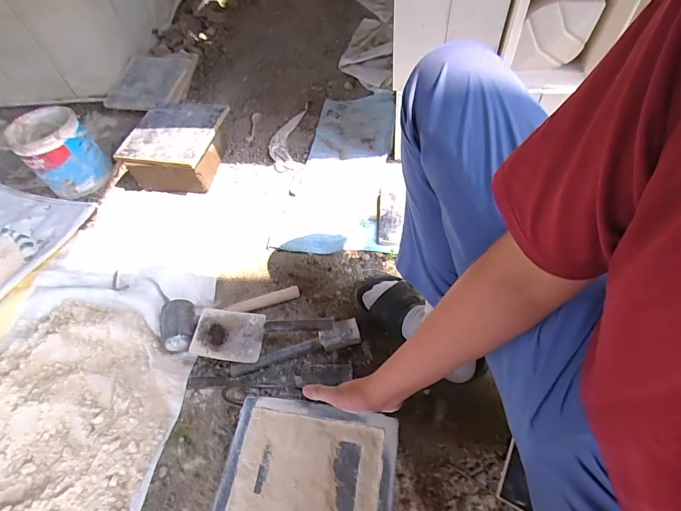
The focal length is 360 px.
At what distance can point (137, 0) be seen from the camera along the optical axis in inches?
51.85

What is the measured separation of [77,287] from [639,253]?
1.037 m

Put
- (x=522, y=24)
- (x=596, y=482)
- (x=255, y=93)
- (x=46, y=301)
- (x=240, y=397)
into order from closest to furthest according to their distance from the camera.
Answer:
1. (x=596, y=482)
2. (x=240, y=397)
3. (x=522, y=24)
4. (x=46, y=301)
5. (x=255, y=93)

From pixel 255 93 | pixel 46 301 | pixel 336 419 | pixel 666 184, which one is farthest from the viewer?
pixel 255 93

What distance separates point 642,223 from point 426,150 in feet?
0.876

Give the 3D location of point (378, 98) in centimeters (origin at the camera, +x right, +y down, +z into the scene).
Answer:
(12.2, -49.9, 115.7)

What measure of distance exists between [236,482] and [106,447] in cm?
30.6

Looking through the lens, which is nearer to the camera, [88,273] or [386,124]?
[88,273]

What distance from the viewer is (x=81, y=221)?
0.962 metres

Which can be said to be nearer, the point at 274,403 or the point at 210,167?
the point at 274,403

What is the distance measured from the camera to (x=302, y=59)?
130.2 centimetres

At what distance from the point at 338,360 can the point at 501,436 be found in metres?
0.315

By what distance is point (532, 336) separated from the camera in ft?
1.336

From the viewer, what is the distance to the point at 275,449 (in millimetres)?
531

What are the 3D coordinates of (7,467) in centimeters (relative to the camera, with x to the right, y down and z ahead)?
(-59.9, 38.1, 65.1)

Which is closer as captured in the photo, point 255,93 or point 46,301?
point 46,301

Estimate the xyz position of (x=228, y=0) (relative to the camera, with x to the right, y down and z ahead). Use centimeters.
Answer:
(-48.7, -110.1, 156.9)

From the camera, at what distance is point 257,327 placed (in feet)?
2.470

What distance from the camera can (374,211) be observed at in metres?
0.908

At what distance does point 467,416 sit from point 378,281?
30.6cm

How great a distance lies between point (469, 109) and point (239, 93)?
1.032 metres

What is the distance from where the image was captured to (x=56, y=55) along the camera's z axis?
1.183m

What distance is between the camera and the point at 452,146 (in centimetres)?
41.7
